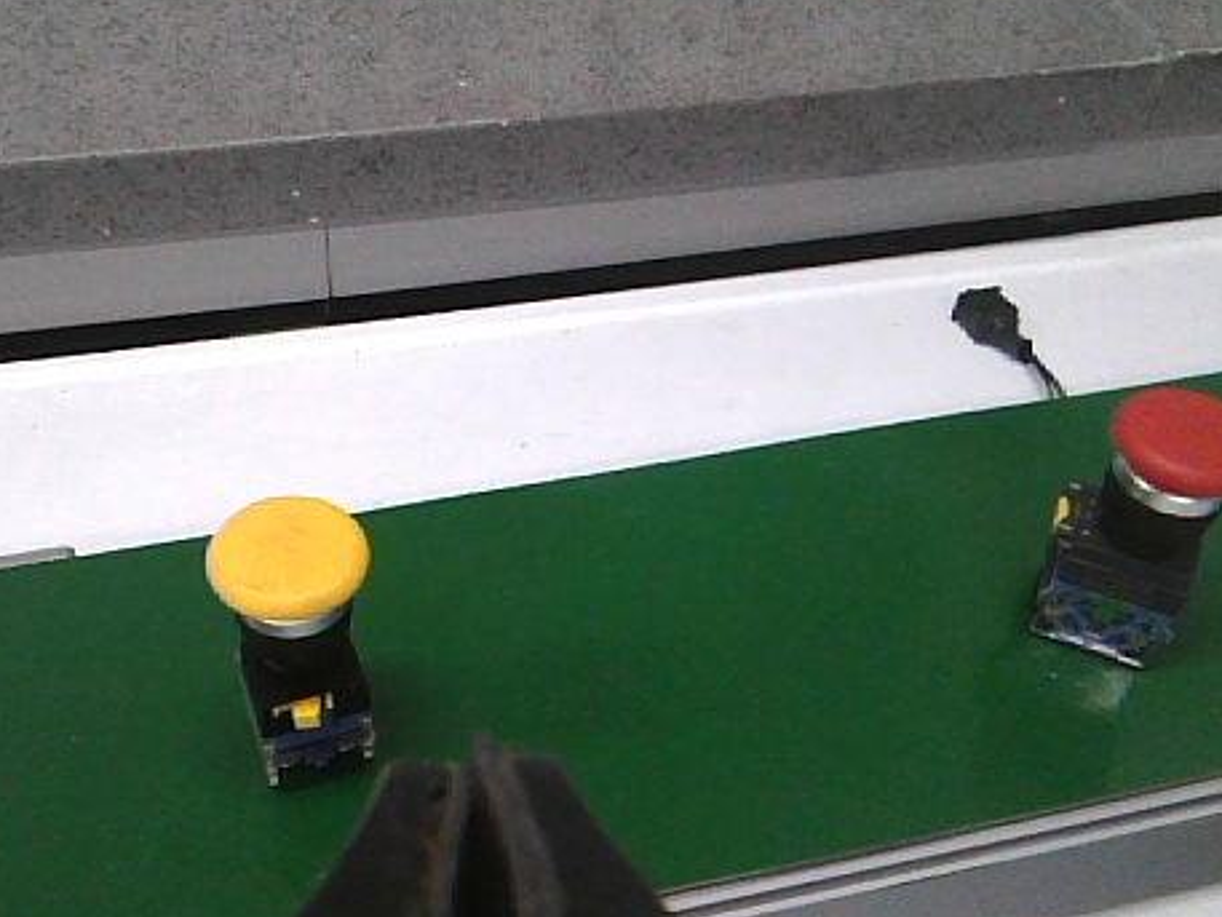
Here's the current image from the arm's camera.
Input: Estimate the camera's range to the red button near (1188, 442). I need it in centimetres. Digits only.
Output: 34.4
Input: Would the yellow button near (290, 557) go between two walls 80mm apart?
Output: yep
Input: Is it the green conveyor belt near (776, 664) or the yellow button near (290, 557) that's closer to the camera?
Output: yellow button
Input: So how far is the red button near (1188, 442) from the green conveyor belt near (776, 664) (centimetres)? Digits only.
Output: 12.1
